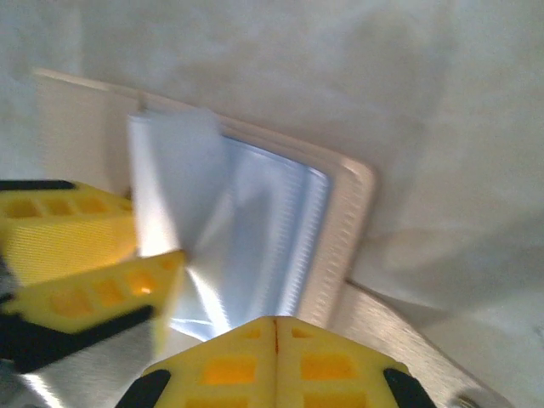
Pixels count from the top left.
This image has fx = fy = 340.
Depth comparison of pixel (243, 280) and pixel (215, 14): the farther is pixel (243, 280).
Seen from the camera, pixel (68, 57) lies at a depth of 16.6 centimeters.
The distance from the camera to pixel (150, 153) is 12.3 centimeters.
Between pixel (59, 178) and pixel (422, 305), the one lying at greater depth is pixel (59, 178).
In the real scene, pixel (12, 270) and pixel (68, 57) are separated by 10.9 centimeters, point to point.
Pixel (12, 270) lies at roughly 11.8 centimeters from the camera.
